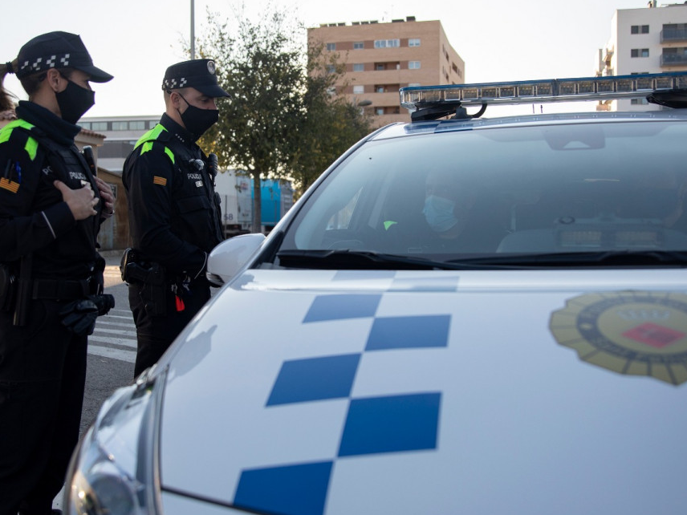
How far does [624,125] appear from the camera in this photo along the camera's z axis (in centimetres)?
240

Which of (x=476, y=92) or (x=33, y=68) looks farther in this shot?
(x=476, y=92)

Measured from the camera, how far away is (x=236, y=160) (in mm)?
22989

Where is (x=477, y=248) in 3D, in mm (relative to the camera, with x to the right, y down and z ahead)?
(343, -23, 1928)

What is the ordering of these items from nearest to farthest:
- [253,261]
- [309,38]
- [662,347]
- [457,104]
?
[662,347] → [253,261] → [457,104] → [309,38]

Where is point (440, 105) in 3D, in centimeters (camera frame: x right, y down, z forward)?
(39, -61, 304)

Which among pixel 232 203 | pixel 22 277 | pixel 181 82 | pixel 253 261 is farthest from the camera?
pixel 232 203

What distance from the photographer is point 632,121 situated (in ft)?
7.96

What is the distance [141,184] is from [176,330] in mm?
655

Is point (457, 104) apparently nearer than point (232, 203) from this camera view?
Yes

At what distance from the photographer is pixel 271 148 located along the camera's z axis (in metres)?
22.5

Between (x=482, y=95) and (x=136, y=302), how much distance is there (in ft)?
5.77

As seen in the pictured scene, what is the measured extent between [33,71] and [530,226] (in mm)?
1812

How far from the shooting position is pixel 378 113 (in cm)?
7871

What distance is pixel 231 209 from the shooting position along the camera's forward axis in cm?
3275

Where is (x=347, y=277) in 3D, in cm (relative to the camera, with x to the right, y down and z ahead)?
(1, 5, 176)

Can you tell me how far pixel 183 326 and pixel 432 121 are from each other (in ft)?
4.50

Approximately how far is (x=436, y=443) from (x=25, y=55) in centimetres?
224

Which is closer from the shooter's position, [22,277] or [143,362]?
[22,277]

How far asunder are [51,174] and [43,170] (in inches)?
1.2

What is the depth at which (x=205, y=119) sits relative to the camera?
3.70 metres

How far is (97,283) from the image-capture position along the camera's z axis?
110 inches

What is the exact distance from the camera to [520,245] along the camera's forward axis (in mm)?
1938
